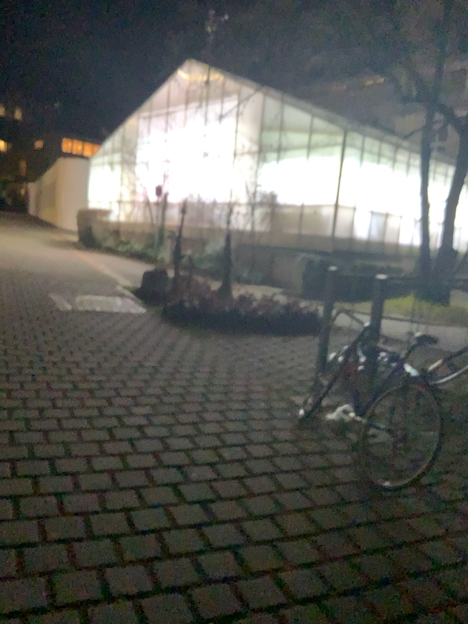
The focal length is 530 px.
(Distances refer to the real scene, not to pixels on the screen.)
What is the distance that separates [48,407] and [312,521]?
2020mm

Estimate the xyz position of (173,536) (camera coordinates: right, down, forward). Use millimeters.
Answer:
(-273, 1052, 2395)

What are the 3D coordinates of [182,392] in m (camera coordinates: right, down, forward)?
(-0.42, 0.73, 4.38)

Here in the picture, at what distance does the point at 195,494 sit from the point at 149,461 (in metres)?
0.43

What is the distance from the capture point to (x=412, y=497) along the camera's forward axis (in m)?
3.05

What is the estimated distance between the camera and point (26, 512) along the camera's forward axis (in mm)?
2434

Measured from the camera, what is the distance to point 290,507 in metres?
2.78

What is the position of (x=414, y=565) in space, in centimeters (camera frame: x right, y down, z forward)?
(83, 119, 241)

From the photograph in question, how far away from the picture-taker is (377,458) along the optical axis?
11.5 feet

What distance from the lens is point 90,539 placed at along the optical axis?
7.53 ft

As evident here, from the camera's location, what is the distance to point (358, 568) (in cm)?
235

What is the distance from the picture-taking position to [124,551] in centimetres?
225

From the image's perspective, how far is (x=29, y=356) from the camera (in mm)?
4781

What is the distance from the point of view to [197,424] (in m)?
3.74

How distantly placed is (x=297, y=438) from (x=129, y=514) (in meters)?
1.50

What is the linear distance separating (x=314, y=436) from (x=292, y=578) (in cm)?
157
